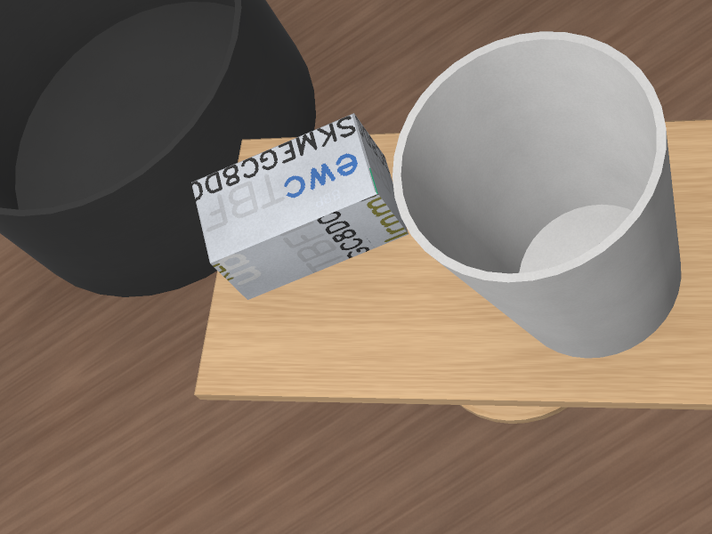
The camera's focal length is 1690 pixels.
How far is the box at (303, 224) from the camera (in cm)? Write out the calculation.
Physical span: about 5.2 cm
Edge pixels: (272, 148), (321, 269)
Span in pixels = sqrt((321 - 272)^2 + (269 - 148)^2) = 131 px
Distance from the camera = focal length * physical span / span in pixels = 1690 * 5.2 / 131 = 67.1 cm
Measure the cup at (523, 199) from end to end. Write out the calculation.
Physical span: about 8.8 cm
Edge pixels: (400, 213), (671, 183)
Span in pixels = sqrt((671 - 400)^2 + (213 - 183)^2) = 273 px
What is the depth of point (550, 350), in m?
0.628
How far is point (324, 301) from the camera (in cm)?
67.1
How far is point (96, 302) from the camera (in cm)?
81.0
